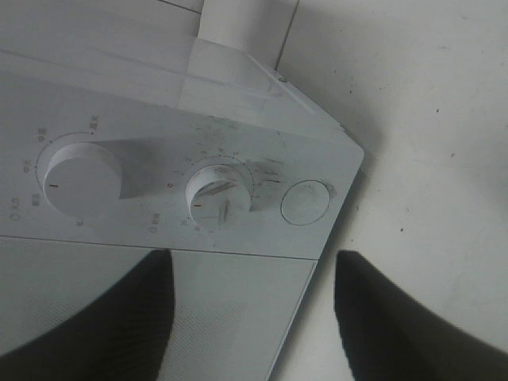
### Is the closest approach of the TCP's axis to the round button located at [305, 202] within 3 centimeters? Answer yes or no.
no

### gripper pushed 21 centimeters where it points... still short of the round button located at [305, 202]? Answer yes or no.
no

